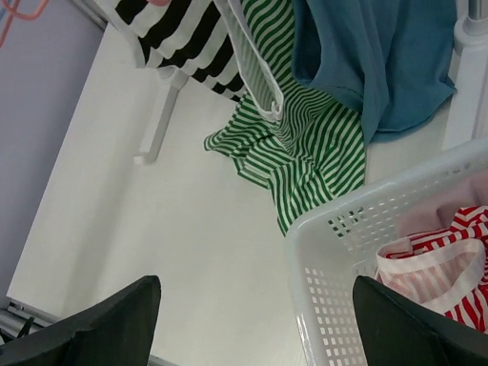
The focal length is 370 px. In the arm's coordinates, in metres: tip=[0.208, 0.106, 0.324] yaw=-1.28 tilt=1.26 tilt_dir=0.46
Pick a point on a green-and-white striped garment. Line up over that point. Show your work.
Green-and-white striped garment: at (306, 156)
Going straight down, the gripper lands at: (392, 335)
Gap right in the picture ≈ -0.078 m
Gap up in the picture ≈ 0.231 m
Picture right, in the arm's axes = (cos(yaw), sin(yaw)) = (cos(-1.28), sin(-1.28)) = (0.287, -0.958)
Picture up, in the arm's axes = (-sin(yaw), cos(yaw)) = (0.958, 0.287)
Move = gap right × picture right + gap up × picture up = -0.078 × (0.287, -0.958) + 0.231 × (0.958, 0.287) = (0.199, 0.141) m
Goal = tip + move = (0.208, 0.106) + (0.199, 0.141) = (0.407, 0.247) m
Distance to move = √(0.199² + 0.141²) = 0.244 m
Lined up before the move (within 0.02 m)? 0.244 ≥ 0.02, so no
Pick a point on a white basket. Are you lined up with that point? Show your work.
White basket: at (334, 242)
Going straight down, the gripper lands at: (392, 335)
Gap right in the picture ≈ -0.040 m
Gap up in the picture ≈ 0.096 m
Picture right, in the arm's axes = (cos(yaw), sin(yaw)) = (cos(-1.28), sin(-1.28)) = (0.287, -0.958)
Picture up, in the arm's axes = (-sin(yaw), cos(yaw)) = (0.958, 0.287)
Move = gap right × picture right + gap up × picture up = -0.040 × (0.287, -0.958) + 0.096 × (0.958, 0.287) = (0.080, 0.066) m
Goal = tip + move = (0.208, 0.106) + (0.080, 0.066) = (0.288, 0.172) m
Distance to move = √(0.080² + 0.066²) = 0.104 m
Lined up (within 0.02 m)? 0.104 ≥ 0.02, so no
